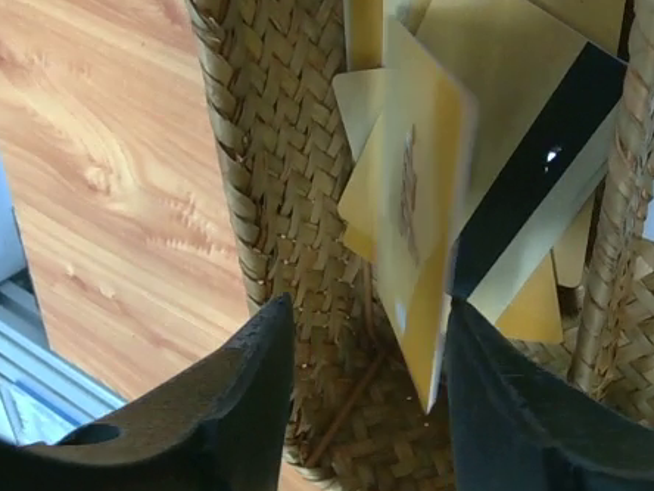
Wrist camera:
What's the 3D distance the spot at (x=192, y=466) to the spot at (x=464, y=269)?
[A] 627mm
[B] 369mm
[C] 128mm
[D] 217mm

C

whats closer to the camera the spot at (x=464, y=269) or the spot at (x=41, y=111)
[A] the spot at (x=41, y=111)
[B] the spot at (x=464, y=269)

B

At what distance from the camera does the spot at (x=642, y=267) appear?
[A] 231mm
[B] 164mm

B

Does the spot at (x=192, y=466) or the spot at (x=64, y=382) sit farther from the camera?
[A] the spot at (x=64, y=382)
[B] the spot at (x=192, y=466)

A

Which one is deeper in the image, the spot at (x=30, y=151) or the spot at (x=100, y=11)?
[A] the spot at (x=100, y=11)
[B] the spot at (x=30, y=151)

B

